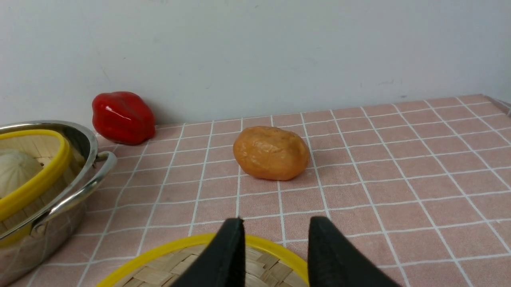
Which border of the frame, right or left, lies nearest the pot at [40, 234]?
left

To centre the pot at [40, 234] in a zoomed-in view, which direction should the view window pan, right or left?
left

